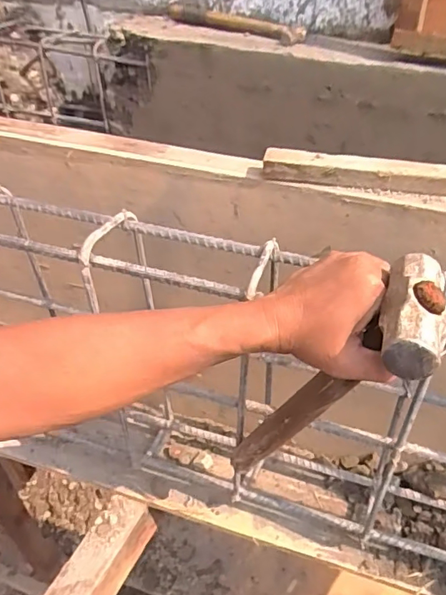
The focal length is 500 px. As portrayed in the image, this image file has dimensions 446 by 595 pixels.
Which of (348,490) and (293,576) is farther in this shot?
(293,576)

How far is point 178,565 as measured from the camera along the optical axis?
1.653 metres

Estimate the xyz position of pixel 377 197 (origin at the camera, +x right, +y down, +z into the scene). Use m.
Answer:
(0.156, -0.098, 0.492)

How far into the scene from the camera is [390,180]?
0.493m

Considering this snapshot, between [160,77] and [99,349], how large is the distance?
96.5 centimetres

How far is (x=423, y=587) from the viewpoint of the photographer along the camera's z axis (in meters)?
0.548

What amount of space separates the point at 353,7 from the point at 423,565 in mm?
1036

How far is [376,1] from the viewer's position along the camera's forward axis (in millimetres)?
1016

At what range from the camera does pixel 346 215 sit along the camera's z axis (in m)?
0.510

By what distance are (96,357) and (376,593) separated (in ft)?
4.990

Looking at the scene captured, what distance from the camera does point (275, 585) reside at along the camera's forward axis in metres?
1.547

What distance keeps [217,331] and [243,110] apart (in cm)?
86.2

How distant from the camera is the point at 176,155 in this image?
588 mm

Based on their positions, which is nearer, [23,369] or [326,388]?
[23,369]

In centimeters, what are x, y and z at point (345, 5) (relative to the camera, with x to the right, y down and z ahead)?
(25.8, -59.2, 105.8)

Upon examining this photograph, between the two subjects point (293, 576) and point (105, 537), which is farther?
point (293, 576)

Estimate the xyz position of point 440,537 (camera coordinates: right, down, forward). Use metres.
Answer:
(0.267, 0.297, 0.559)

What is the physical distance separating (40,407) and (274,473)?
16.59 inches

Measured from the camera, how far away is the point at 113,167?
601 mm

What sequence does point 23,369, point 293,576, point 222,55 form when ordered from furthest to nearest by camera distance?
point 293,576, point 222,55, point 23,369

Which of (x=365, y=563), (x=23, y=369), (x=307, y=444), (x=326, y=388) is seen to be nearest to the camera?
(x=23, y=369)

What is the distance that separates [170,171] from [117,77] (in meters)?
0.826

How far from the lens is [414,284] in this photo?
0.333m
